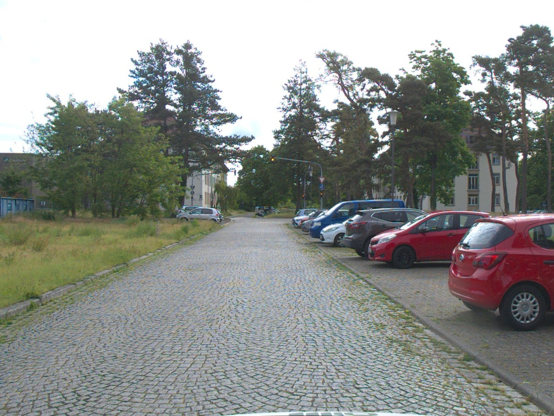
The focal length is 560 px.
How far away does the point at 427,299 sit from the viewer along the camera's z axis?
32.1 ft

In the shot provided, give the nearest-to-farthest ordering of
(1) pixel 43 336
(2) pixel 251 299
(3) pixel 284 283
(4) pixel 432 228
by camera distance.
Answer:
(1) pixel 43 336
(2) pixel 251 299
(3) pixel 284 283
(4) pixel 432 228

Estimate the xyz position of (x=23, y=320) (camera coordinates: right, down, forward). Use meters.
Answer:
(-3.77, 1.59, 8.53)

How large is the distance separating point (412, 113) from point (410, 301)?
41.4 metres

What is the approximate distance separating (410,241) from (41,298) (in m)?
9.22

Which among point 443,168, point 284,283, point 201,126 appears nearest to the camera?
point 284,283

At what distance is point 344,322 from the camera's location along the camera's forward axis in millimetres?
7576

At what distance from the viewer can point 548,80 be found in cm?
5120

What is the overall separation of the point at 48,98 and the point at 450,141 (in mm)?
39320

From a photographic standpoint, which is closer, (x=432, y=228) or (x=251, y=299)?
(x=251, y=299)

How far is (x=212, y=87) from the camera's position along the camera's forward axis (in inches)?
2746

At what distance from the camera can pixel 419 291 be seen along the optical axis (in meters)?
10.8

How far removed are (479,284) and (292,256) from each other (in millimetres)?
11008

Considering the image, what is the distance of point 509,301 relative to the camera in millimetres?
7273

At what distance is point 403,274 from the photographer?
13.5 m

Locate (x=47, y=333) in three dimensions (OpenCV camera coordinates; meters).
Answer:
(-2.91, 1.52, 7.28)

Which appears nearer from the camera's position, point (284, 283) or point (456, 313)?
point (456, 313)

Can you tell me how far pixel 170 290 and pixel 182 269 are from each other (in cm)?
383

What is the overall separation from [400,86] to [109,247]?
39.0m

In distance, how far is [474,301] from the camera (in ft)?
25.2

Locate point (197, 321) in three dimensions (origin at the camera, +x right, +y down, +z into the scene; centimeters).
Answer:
(-107, 145, 758)

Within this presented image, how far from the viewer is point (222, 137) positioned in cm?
7426

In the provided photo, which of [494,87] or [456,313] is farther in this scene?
[494,87]
